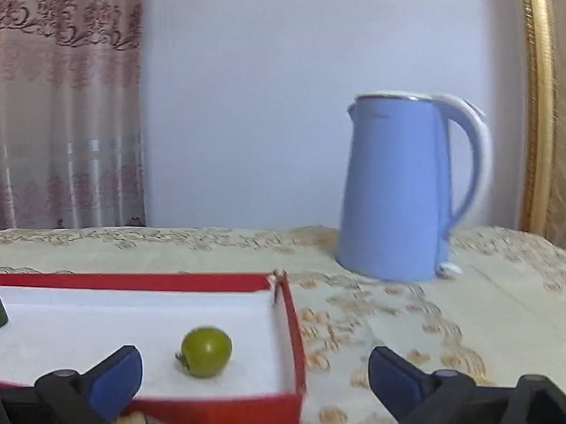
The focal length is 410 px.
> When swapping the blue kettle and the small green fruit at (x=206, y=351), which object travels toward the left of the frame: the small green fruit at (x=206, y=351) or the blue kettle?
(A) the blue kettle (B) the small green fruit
A
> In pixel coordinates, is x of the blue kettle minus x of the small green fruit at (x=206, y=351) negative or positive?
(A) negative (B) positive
B
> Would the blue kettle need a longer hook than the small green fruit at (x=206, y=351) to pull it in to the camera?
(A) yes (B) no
A
